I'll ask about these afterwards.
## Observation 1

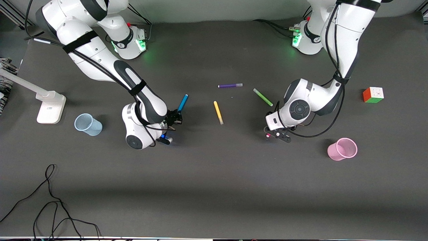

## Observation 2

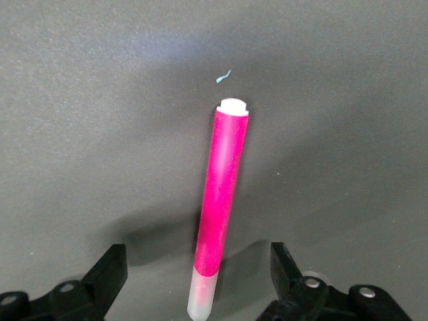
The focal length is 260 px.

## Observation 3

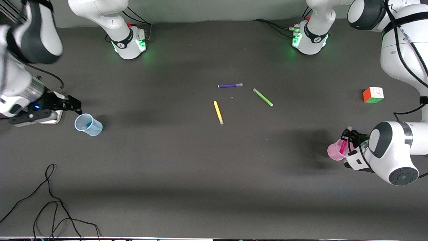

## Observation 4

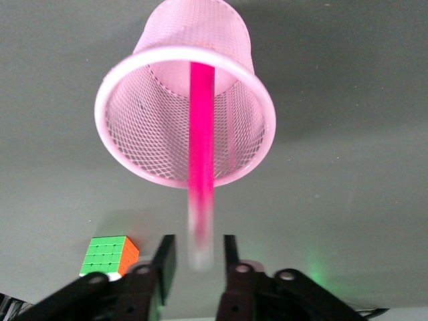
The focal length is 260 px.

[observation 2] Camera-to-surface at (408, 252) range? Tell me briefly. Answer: Estimated at 17.0 cm.
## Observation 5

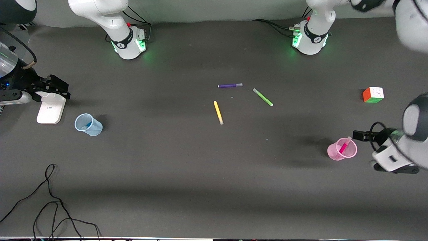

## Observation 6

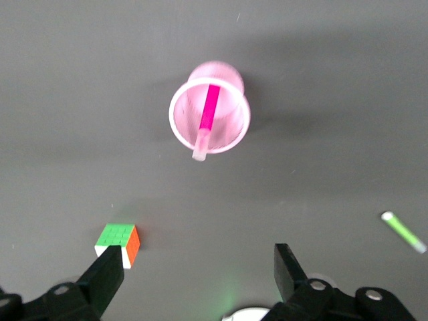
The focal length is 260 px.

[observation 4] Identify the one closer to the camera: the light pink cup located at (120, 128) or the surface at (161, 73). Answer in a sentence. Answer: The light pink cup located at (120, 128) is closer to the camera.
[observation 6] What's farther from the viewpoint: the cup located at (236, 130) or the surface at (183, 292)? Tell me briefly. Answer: It's the surface at (183, 292).
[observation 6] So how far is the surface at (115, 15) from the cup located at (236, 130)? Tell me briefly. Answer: Close to 21.3 cm.
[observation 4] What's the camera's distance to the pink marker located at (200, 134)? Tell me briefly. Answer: 12.4 cm.
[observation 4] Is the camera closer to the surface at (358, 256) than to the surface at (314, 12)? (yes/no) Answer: No.
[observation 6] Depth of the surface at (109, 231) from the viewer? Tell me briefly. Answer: The surface at (109, 231) sits about 51.5 cm away.
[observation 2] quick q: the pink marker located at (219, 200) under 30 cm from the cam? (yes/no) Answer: Yes.
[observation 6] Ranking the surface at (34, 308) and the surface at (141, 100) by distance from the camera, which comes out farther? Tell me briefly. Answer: It would be the surface at (141, 100).
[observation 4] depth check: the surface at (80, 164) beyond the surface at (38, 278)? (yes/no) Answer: No.
